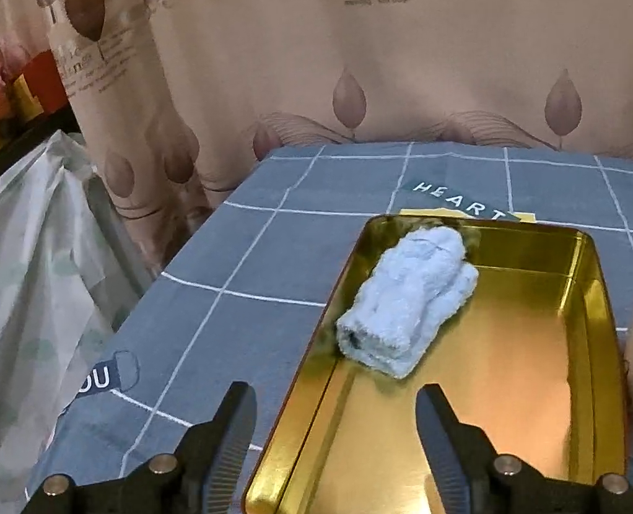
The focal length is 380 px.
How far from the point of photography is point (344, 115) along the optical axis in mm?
497

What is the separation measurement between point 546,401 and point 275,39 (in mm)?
499

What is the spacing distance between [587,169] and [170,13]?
55.4cm

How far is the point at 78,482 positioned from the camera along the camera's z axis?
0.678ft

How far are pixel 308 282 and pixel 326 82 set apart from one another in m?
0.295

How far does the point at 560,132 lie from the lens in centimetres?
39.9

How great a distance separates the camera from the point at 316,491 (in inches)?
7.29

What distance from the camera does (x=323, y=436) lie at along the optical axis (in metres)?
0.211

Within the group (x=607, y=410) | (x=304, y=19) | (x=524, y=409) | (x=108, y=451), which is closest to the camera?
(x=607, y=410)

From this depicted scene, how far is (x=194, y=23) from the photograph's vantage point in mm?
426

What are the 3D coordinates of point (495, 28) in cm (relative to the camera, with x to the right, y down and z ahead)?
(20.0, -27.0, 34.6)

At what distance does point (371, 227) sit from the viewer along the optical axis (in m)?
0.284

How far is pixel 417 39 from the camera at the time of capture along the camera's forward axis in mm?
390

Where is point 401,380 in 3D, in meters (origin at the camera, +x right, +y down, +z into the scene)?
(0.054, 0.079, 0.231)

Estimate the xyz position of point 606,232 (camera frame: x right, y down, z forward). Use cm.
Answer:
(27.1, -2.9, 28.1)

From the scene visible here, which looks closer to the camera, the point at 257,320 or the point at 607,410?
the point at 607,410

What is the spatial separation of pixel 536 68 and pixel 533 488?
1.517 feet

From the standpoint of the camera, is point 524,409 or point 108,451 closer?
point 524,409

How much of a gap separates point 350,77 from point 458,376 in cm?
39.2

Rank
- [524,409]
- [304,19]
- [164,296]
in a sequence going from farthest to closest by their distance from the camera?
[304,19], [164,296], [524,409]

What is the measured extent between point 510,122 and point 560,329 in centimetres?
30.8

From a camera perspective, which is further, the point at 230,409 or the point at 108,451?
the point at 108,451

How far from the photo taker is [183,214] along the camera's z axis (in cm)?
71.4
